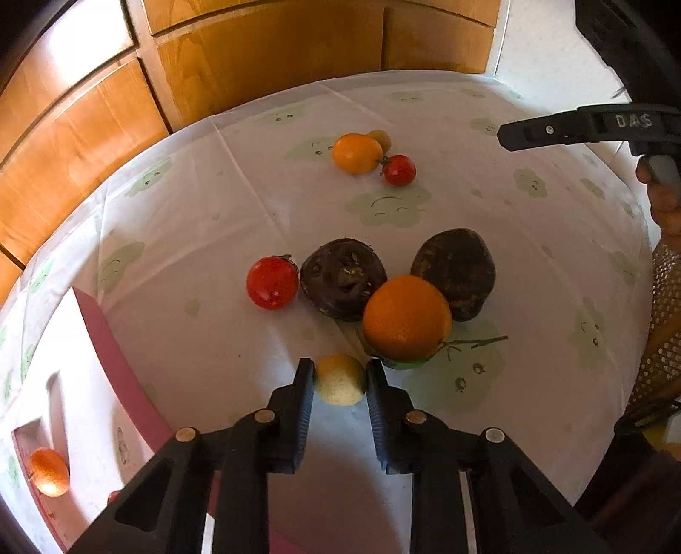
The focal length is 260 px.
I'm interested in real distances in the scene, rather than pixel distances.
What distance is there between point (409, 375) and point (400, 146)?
8.07 inches

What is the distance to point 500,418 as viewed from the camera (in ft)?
0.360

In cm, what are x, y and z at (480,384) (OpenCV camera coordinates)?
(7.6, 4.6, 12.0)

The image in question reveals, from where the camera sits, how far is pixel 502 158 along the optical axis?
0.217 meters

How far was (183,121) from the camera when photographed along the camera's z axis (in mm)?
260

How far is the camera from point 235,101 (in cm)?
28.1

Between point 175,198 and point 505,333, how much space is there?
0.272 meters

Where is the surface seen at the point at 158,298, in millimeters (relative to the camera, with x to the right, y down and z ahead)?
(-119, 0, 144)

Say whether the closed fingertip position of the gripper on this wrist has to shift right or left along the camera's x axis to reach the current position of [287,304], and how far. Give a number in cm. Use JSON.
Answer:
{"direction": "left", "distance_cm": 2.8}

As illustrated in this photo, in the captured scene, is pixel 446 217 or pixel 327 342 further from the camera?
pixel 446 217

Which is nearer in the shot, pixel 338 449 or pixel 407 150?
pixel 338 449

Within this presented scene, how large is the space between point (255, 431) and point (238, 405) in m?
0.058

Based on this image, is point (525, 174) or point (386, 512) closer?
point (386, 512)

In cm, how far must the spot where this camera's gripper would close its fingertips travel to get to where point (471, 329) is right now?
7.8

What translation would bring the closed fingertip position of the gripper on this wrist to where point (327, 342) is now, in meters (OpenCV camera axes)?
(-0.005, -0.012, 0.001)

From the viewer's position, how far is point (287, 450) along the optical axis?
6.4 centimetres

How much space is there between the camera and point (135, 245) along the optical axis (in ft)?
0.543

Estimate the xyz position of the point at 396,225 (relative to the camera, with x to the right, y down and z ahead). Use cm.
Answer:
(3.9, -4.9, 16.9)

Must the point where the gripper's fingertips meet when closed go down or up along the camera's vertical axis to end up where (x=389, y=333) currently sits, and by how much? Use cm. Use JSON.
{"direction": "up", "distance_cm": 2.1}

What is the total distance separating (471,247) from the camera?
12.3 centimetres

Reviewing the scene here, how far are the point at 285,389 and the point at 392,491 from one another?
0.237 feet

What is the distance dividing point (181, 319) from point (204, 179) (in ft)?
0.447

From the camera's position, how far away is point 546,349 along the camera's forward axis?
0.125 m

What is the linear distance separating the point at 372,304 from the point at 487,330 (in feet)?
0.258

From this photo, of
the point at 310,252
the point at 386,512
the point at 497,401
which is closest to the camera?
the point at 386,512

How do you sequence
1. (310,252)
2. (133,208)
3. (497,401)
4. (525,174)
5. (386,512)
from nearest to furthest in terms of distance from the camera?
1. (386,512)
2. (497,401)
3. (310,252)
4. (133,208)
5. (525,174)

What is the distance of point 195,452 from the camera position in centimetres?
5.7
